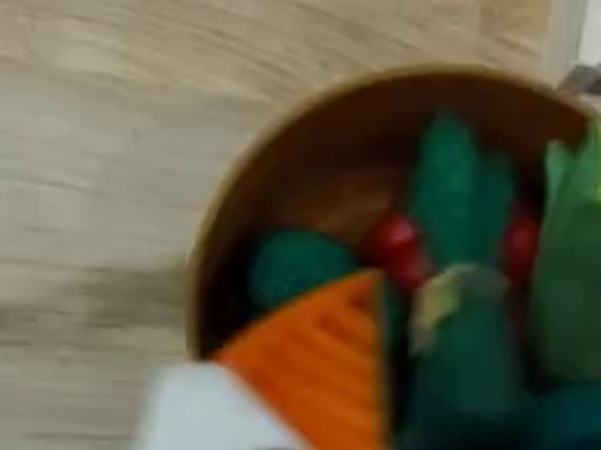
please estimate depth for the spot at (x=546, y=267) 0.232 metres
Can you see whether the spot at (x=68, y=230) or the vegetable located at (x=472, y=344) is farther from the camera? the spot at (x=68, y=230)
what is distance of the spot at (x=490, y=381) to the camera 0.208 metres
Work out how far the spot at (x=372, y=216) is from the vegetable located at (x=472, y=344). 0.070 metres
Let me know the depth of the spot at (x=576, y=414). 0.216 metres
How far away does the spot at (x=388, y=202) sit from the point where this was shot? 0.272 metres
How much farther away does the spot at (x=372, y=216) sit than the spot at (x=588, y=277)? 0.047 metres
